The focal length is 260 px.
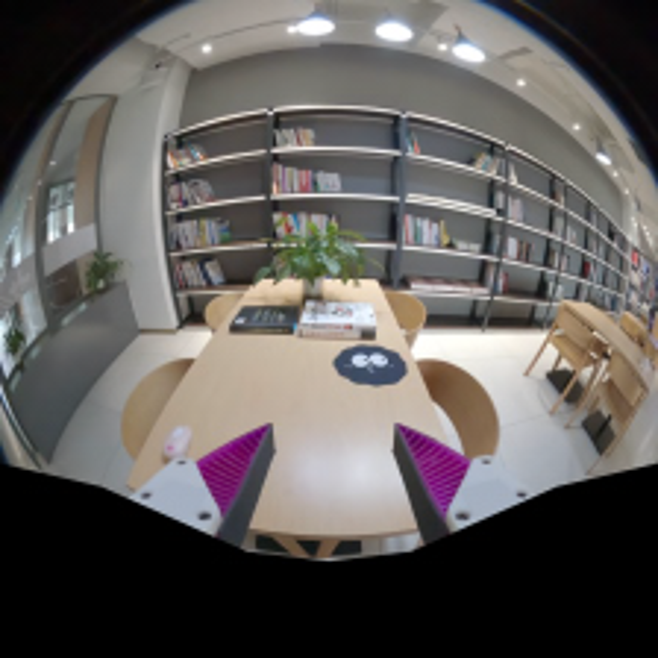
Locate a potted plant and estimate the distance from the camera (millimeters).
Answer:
(318, 254), 905 millimeters

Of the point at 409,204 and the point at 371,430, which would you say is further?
the point at 409,204

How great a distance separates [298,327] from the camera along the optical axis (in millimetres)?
959

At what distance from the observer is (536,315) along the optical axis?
266.7cm

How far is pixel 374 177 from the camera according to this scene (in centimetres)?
207.0

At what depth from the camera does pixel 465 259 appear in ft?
8.043

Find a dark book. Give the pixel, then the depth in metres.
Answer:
(265,318), 0.959 metres

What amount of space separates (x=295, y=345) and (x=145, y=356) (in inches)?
82.66

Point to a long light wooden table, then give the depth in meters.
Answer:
(330, 442), 0.517 meters

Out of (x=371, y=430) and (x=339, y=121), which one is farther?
(x=339, y=121)

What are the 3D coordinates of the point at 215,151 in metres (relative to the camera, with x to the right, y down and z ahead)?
(-1.116, -1.736, 1.878)

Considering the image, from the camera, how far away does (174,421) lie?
529 mm

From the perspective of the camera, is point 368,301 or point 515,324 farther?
point 515,324

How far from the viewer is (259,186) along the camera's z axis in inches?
82.82

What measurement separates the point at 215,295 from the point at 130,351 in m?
1.186

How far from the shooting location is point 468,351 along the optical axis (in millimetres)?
2191

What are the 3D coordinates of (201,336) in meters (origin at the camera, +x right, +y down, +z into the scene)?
(-1.321, 0.083, 2.416)

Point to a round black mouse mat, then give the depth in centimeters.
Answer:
(368, 365), 76.1 centimeters

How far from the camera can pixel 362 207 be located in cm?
224.4

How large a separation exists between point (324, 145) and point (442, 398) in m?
2.252

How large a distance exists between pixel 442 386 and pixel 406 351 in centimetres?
18.1
